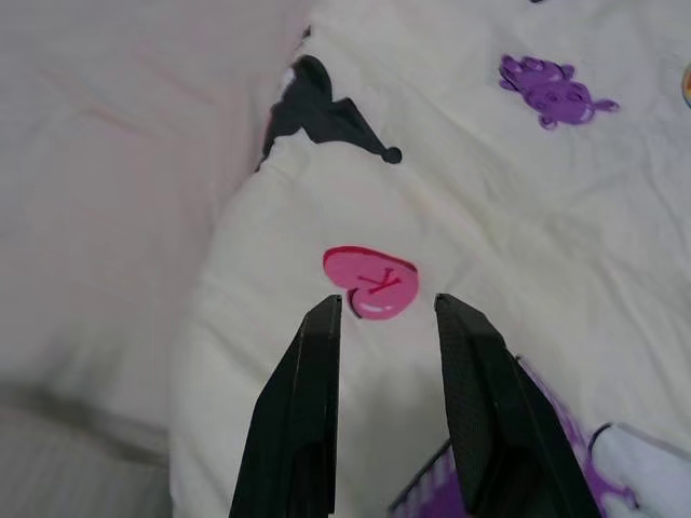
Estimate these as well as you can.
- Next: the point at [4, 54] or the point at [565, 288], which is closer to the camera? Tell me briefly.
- Looks like the point at [565, 288].
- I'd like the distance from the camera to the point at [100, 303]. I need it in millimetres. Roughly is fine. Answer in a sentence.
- The camera is 365 mm from the point at [100, 303].
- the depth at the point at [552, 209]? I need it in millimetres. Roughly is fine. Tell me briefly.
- Depth: 308 mm.
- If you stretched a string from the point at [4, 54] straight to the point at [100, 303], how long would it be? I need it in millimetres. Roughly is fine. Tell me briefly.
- Just about 375 mm.
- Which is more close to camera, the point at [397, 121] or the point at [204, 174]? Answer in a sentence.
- That would be the point at [397, 121].
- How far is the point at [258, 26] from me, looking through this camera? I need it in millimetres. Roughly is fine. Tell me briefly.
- Around 506 mm.
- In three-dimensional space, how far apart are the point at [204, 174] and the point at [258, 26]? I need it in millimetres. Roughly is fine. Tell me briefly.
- 216 mm or so.
